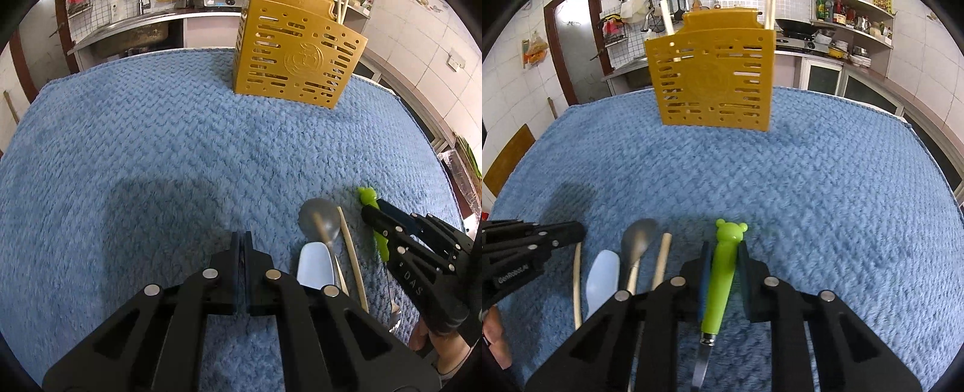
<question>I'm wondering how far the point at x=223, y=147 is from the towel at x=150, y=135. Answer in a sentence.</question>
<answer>The distance is about 3.0 inches.</answer>
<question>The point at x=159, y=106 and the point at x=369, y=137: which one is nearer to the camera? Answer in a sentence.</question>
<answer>Pretty sure it's the point at x=159, y=106.</answer>
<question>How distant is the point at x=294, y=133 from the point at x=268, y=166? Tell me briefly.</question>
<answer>Best guess: 2.4 inches.</answer>
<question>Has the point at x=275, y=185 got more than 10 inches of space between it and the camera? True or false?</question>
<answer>False.</answer>
